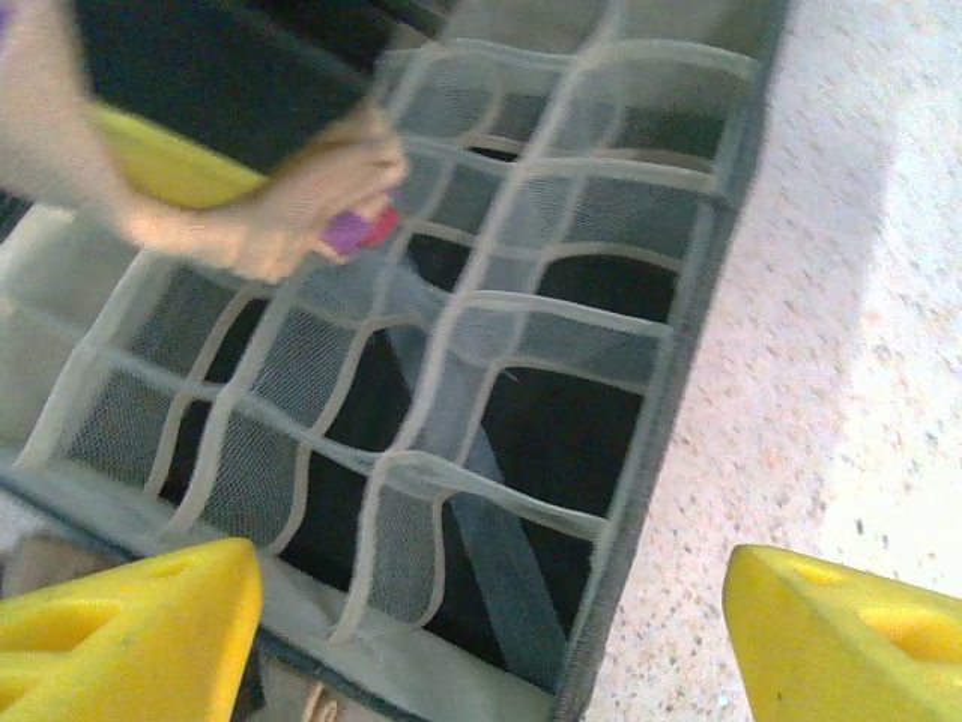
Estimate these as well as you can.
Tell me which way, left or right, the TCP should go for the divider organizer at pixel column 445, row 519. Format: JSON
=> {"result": "left"}
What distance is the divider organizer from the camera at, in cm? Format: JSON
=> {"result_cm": 26.8}
